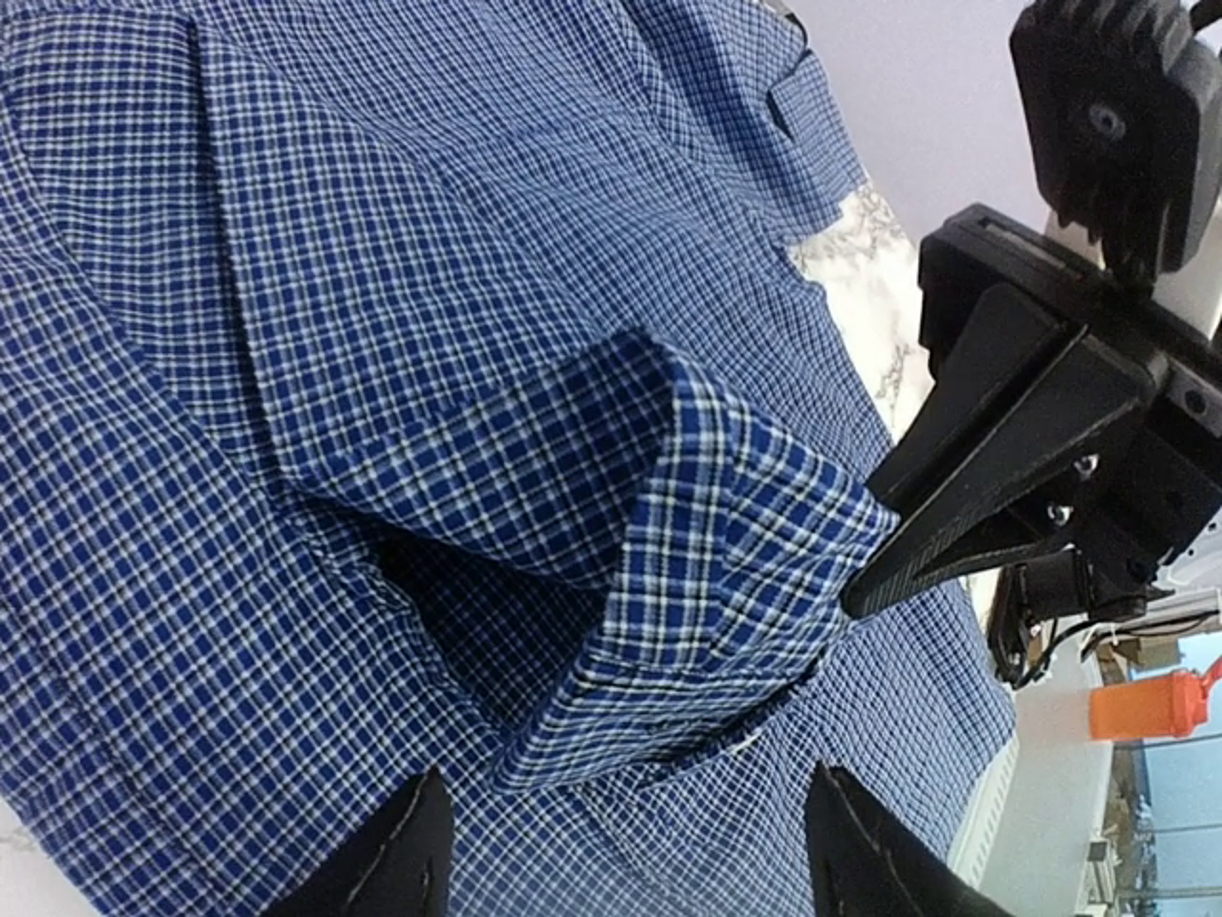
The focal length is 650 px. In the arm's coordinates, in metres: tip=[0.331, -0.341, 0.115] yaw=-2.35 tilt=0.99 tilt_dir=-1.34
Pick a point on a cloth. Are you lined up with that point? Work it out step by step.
Cloth: pixel (443, 430)
Spot straight below the gripper: (494, 777)
Gap right in the picture ≈ -0.019 m
Gap up in the picture ≈ 0.074 m
Picture right, in the arm's axes = (cos(yaw), sin(yaw)) = (cos(-2.35), sin(-2.35)) = (-0.703, -0.711)
Picture up, in the arm's axes = (-sin(yaw), cos(yaw)) = (0.711, -0.703)
Move = gap right × picture right + gap up × picture up = -0.019 × (-0.703, -0.711) + 0.074 × (0.711, -0.703) = (0.066, -0.039) m
New position = tip + move = (0.331, -0.341) + (0.066, -0.039) = (0.397, -0.380) m
Length of the move = √(0.066² + (-0.039)²) = 0.077 m
Lined up (within 0.02 m)? 0.077 ≥ 0.02, so no
